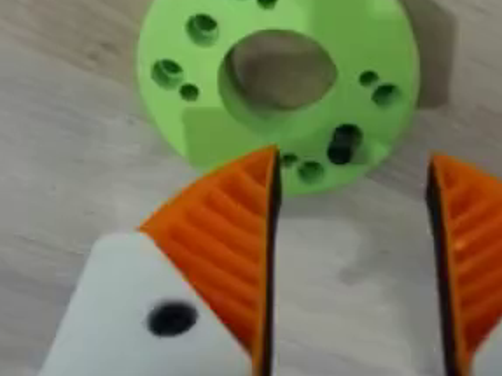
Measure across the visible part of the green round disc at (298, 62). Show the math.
Real size ≈ 8.5 cm
Edge pixels: (146, 20), (417, 96)
Size in the image = √((417 − 146)² + (96 − 20)²) = 281 px
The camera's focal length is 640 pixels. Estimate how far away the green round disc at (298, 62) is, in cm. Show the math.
Distance from the camera = focal length × real size / size in the image = 640 × 8.5 / 281 = 19.4 cm
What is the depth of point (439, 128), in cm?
23.2
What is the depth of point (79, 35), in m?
0.209
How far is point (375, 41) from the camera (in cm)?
19.2
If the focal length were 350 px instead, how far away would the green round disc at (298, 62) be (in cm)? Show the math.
Distance from the camera = focal length × real size / size in the image = 350 × 8.5 / 281 = 10.6 cm
